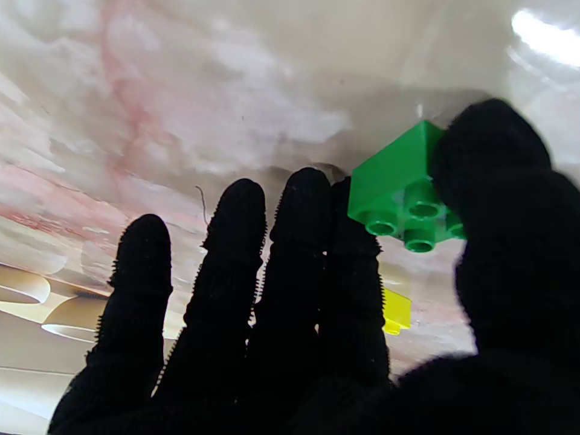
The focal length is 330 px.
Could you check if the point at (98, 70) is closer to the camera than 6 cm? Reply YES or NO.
NO
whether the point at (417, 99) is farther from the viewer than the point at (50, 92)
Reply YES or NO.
NO
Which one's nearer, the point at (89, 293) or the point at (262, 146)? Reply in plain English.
The point at (262, 146) is the nearer one.
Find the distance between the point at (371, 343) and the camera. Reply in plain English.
I'd say 10.4 cm.
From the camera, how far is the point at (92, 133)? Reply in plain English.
13.6 cm or so.
